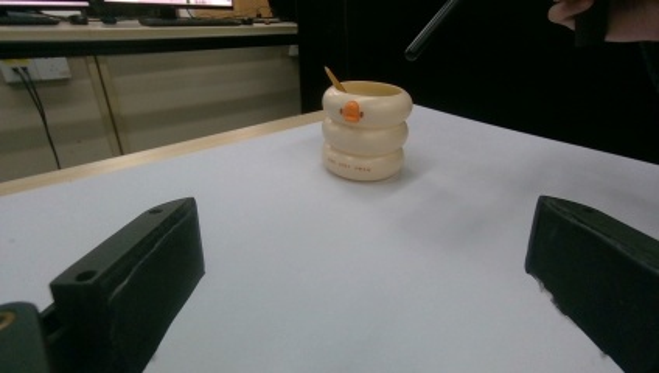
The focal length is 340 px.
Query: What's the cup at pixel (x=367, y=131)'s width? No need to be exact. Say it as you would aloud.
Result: four inches
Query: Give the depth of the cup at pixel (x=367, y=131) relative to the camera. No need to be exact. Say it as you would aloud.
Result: fourteen inches
